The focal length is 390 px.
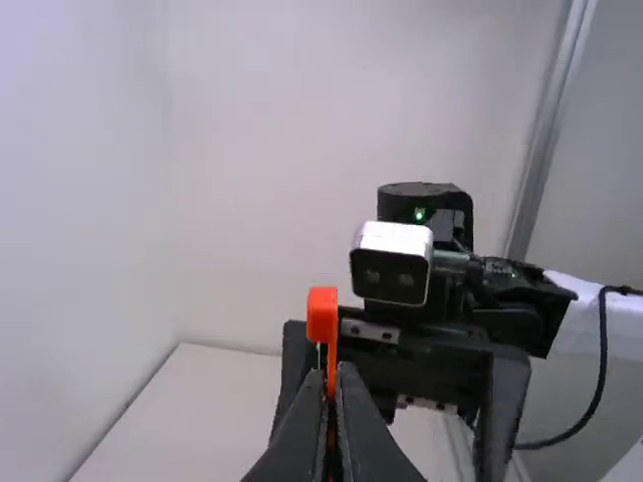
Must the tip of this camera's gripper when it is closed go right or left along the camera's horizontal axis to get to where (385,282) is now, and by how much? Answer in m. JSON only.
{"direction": "right", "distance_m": 0.029}

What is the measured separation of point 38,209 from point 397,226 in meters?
0.565

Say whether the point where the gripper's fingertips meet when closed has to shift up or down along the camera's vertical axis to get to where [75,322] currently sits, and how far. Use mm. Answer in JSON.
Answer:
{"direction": "down", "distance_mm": 96}

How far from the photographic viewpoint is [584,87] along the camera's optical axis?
74.9cm

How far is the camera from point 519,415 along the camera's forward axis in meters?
0.186

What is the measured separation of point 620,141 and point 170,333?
3.606 ft

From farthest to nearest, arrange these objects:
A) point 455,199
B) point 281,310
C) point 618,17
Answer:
point 281,310, point 618,17, point 455,199

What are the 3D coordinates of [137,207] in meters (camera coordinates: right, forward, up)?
(-0.392, 0.793, 0.076)

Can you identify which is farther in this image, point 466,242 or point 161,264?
point 161,264

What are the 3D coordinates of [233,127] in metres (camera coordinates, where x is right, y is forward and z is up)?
(-0.212, 0.860, 0.259)

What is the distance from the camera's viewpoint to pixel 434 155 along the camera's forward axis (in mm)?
834

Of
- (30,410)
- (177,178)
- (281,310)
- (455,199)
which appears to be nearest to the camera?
(455,199)

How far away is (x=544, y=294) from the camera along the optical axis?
29.1 cm

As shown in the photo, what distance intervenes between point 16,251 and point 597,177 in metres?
1.022

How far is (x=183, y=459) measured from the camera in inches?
27.79

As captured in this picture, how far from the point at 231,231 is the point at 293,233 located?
0.496ft

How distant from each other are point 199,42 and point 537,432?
126.7cm

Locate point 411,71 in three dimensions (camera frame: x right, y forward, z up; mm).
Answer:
(163, 786, 348)

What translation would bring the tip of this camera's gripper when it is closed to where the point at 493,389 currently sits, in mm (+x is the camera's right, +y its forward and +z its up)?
(81, 99, -37)

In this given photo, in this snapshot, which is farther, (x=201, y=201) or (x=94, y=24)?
(x=201, y=201)

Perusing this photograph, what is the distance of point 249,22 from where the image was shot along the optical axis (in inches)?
31.05

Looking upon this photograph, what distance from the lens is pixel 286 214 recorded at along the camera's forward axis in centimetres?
91.2

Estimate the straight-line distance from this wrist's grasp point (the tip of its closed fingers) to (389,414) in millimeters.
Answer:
169

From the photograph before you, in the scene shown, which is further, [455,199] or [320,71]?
[320,71]

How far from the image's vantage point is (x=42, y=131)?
54.3cm

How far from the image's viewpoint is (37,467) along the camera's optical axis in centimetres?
59.6

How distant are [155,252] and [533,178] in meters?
0.834
